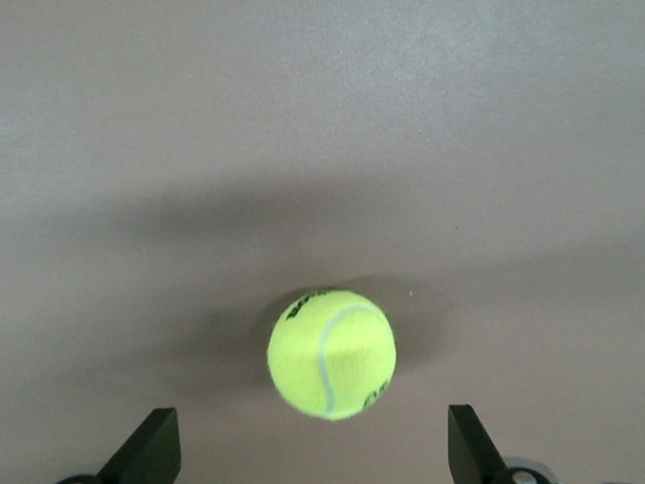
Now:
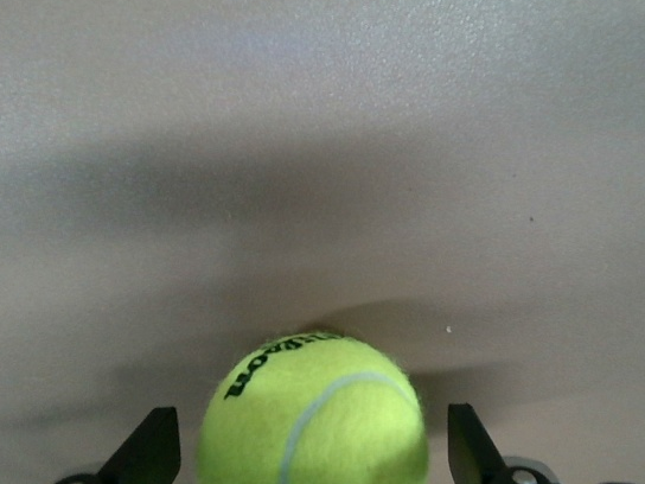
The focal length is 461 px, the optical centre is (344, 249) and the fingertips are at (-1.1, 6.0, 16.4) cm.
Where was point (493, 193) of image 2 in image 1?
[436, 212]
